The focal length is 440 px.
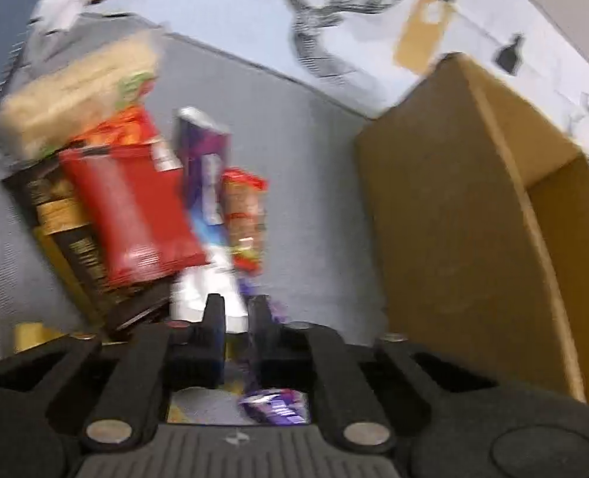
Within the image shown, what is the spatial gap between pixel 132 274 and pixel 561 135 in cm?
46.0

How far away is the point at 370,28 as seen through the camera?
0.487m

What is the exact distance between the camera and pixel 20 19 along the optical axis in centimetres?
19.2

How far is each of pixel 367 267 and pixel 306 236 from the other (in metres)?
0.058

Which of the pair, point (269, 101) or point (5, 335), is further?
point (269, 101)

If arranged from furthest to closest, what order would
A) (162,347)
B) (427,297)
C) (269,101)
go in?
1. (269,101)
2. (427,297)
3. (162,347)

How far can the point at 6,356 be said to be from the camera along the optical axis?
16.5 centimetres

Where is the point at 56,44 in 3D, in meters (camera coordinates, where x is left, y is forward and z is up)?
(0.168, 0.256, 0.138)

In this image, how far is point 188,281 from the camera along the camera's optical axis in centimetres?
21.6

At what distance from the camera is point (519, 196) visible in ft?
0.826

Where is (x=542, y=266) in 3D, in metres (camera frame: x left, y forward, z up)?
(-0.148, 0.230, -0.019)

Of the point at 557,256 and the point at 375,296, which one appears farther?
the point at 557,256

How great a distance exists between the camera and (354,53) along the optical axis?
0.487 meters

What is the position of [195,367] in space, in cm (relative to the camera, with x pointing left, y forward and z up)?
(2.2, 9.7, -3.0)

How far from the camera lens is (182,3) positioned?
359mm

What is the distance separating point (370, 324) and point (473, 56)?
17.78 inches

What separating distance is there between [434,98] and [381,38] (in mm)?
218

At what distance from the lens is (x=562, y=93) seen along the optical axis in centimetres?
64.7

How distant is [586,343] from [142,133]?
0.510m

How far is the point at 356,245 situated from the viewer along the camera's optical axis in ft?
1.111

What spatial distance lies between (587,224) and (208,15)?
48.6 centimetres

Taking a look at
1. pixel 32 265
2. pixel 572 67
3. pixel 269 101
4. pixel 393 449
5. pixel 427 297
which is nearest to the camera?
pixel 393 449

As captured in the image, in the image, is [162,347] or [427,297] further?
[427,297]
